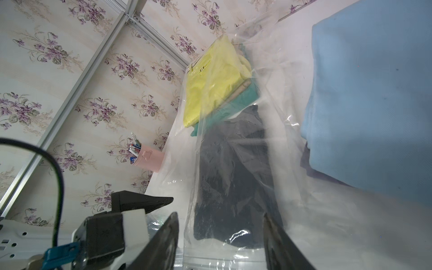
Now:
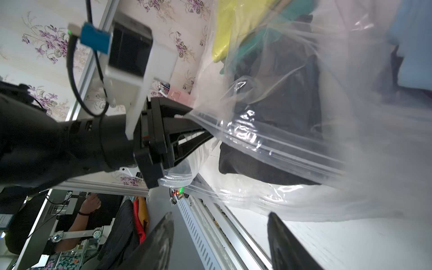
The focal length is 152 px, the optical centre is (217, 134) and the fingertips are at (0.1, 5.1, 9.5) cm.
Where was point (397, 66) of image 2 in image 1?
[308, 156]
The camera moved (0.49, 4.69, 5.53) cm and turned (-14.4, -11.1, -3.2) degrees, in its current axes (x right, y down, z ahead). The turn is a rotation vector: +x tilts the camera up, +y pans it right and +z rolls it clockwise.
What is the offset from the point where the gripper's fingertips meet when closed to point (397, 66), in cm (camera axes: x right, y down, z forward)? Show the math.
Match in image 1: (308, 156)
Lens distortion: small, but non-square pixels can throw off triangulation
Depth ≈ 16.8 cm
Right of the camera ≈ 20.0 cm
Down from the camera ≈ -7.0 cm
Offset = (right, down, depth) - fingertips = (20.0, -7.0, 16.8) - (0.1, 5.1, 9.5) = (19.9, -12.1, 7.3) cm
If I closed now, would that point be between the fingertips? no
